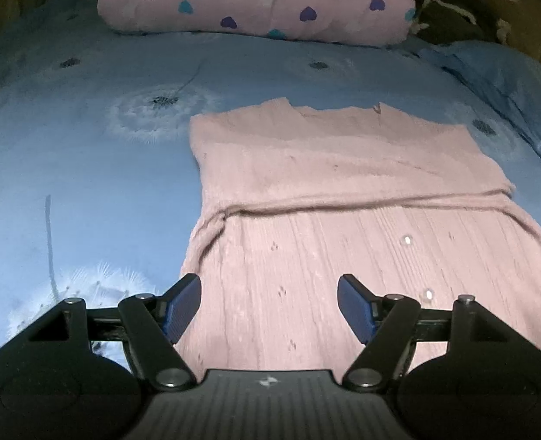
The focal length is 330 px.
how far behind the point at [106, 286], depth-wise, is the point at [421, 216]? [millimeters] Reply in plain English.
by 92 mm
how much further is the point at [171, 25] than the point at [314, 300] from the cam
[millimeters] Reply in plain English.
Just about 459 mm.
So how far away from us is the point at [423, 3] in this picture? [millimeters] Reply in plain English.
About 959 mm from the camera.
